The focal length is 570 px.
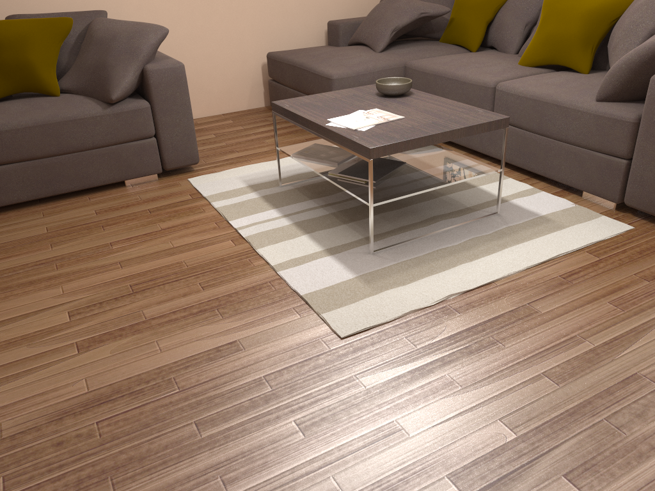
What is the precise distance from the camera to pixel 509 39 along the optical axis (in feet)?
14.8

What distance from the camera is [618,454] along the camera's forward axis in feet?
5.55

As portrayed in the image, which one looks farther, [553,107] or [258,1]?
[258,1]

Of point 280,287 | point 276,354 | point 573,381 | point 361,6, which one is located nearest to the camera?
point 573,381

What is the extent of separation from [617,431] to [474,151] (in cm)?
271

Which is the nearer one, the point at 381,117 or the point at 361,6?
the point at 381,117

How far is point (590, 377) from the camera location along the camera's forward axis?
199cm

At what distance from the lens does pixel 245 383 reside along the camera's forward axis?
2.04 m

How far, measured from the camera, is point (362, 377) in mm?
2046

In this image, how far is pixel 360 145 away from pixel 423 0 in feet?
9.96

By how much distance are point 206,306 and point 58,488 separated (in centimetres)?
97

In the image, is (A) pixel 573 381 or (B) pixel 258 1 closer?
(A) pixel 573 381

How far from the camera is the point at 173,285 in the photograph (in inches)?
105

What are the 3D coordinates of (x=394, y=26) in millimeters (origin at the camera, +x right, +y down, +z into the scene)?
(546, -1789, 4633)

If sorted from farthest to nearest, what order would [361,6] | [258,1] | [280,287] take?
[361,6] → [258,1] → [280,287]

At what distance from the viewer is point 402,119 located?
117 inches

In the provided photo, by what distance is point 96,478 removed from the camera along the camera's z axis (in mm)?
1703

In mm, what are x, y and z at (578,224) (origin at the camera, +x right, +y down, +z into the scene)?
(1339, -111, 3026)

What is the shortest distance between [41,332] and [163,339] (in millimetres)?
543

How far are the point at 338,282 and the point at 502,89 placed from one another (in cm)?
189

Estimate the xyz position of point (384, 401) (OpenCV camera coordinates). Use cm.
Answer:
(20, 53, 193)

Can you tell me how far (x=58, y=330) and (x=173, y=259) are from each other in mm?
677

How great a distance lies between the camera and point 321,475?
1674 millimetres
